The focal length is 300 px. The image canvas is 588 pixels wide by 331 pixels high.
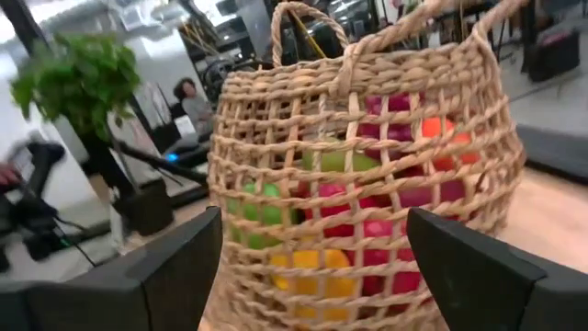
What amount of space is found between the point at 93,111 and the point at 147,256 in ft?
2.03

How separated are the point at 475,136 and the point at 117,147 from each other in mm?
674

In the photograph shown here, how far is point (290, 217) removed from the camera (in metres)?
0.21

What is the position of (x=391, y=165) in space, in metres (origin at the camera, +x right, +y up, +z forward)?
(0.064, 0.001, 0.188)

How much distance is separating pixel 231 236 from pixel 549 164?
1.366ft

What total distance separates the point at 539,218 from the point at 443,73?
0.789 feet

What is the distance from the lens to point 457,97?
208 mm

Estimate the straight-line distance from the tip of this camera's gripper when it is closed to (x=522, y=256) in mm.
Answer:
59

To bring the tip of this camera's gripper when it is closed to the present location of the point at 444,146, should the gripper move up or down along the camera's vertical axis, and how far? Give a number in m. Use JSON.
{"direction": "up", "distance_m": 0.032}

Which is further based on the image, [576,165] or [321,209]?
[576,165]

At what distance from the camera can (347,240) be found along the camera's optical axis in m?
0.20

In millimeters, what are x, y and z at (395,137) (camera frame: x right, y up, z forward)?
(69, 19, 198)

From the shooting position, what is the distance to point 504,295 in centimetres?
6.5

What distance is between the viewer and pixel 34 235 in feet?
2.36

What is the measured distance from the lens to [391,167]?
7.40 inches

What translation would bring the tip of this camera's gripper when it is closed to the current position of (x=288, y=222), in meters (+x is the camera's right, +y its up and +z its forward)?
(-0.012, -0.020, 0.096)

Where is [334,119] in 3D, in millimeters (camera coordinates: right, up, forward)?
(29, 31, 197)

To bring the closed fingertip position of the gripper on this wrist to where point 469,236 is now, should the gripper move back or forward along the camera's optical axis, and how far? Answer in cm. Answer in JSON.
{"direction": "back", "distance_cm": 3.0}

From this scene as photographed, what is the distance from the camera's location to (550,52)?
283.4 centimetres

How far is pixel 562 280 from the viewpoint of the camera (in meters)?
0.06

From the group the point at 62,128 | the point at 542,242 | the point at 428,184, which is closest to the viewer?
the point at 428,184

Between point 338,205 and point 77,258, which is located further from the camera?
point 77,258

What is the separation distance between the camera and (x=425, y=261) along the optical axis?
0.312ft

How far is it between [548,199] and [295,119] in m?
0.34

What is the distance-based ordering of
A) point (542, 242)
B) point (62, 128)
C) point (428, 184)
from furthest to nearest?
point (62, 128), point (542, 242), point (428, 184)

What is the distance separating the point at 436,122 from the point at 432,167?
0.04m

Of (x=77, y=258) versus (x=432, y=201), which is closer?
(x=432, y=201)
